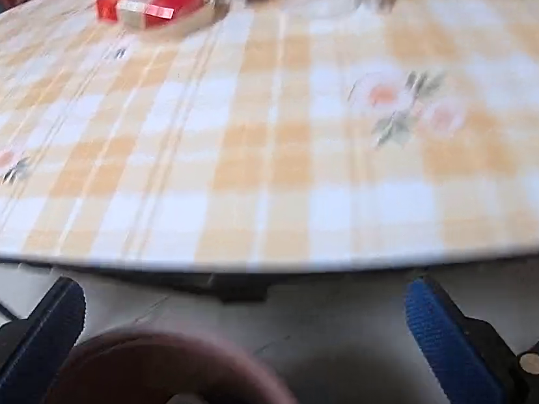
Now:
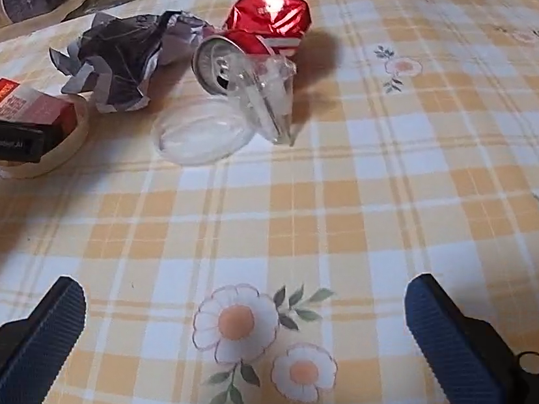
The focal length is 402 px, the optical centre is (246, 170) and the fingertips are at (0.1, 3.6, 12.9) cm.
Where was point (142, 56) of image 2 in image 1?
out of view
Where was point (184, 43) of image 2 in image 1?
out of view
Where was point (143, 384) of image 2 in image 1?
[318, 136]
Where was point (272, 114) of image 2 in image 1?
out of view
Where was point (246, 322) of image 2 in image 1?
[392, 91]
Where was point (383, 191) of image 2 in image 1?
[464, 33]
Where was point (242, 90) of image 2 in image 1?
out of view
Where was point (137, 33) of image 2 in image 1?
out of view
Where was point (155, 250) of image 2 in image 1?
[304, 64]
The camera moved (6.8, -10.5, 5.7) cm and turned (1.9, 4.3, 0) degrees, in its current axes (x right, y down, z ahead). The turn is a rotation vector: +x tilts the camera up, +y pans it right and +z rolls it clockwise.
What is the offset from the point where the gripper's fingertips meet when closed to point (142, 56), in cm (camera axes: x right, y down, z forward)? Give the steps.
In image 1: out of view, so can't triangulate
Depth by eye ≈ 30.4 cm
Right of the camera ≈ -8.3 cm
Down from the camera ≈ -9.0 cm
From the fingertips = (right, down, depth) - fingertips = (-8.3, -9.0, 30.4) - (0.1, 3.6, 12.9) = (-8.4, -12.6, 17.5) cm
Between the fingers? no
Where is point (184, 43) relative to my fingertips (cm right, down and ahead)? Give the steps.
In image 1: out of view, so can't triangulate
Depth by eye ≈ 33.3 cm
Right of the camera ≈ -5.4 cm
Down from the camera ≈ -10.9 cm
From the fingertips = (right, down, depth) - fingertips = (-5.4, -10.9, 33.3) - (0.1, 3.6, 12.9) = (-5.5, -14.5, 20.4) cm
Between the fingers? no
